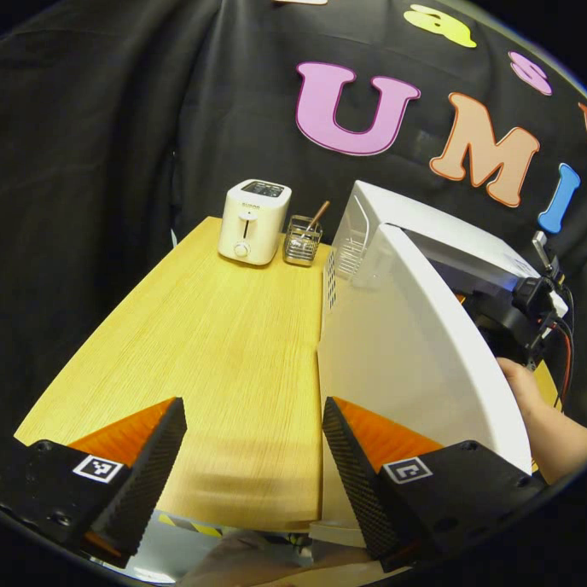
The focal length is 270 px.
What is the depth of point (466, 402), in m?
0.098
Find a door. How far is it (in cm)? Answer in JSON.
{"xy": [420, 357], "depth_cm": 15.8}
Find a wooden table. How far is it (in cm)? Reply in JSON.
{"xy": [215, 348], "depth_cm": 37.3}
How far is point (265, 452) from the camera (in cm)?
25.5
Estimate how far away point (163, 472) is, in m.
0.086
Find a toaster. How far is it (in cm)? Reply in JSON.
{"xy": [254, 220], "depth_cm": 51.8}
